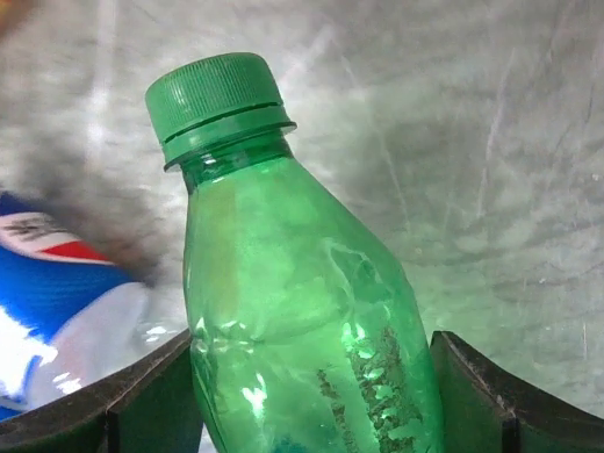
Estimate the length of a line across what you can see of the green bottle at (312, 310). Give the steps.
Physical size ≈ 5.2 cm
Opposite edges: (191, 335), (411, 291)
Apparent size = sqrt((411 - 191)^2 + (335 - 291)^2) = 224 px
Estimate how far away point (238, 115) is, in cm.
10.9
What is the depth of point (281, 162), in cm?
11.6
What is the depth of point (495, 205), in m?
0.16
